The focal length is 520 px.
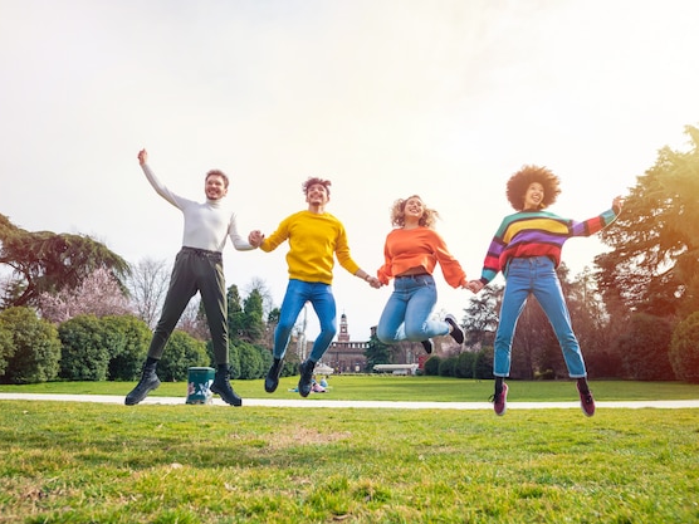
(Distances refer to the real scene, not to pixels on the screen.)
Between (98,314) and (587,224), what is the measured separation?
33447mm

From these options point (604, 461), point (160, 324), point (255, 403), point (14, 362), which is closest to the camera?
point (160, 324)

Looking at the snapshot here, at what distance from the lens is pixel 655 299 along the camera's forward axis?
89.9ft

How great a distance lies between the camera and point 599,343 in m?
22.8

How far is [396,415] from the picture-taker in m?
11.7

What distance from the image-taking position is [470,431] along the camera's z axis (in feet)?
29.4

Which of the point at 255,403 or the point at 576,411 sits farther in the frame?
the point at 255,403

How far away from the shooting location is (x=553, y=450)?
7.11m

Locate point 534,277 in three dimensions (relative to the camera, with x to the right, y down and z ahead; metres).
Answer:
(1.76, 0.14, 4.98)

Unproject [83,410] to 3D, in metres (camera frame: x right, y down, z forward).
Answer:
(-5.78, 3.22, 11.37)

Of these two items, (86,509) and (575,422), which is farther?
(575,422)

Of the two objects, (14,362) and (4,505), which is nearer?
(4,505)

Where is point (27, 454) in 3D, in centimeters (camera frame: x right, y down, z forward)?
(-363, 216, 589)

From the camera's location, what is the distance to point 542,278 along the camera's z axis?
4.96 metres

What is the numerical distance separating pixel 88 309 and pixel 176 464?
1262 inches

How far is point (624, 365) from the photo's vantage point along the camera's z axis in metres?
24.5

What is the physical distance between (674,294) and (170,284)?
29.1 meters

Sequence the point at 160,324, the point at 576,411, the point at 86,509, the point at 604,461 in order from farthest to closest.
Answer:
the point at 576,411, the point at 604,461, the point at 160,324, the point at 86,509

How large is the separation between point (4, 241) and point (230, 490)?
1979cm

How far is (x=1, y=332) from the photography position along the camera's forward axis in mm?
20484

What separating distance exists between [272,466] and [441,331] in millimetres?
2370

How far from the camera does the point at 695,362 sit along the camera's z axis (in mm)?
22422

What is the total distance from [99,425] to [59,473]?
4092 millimetres
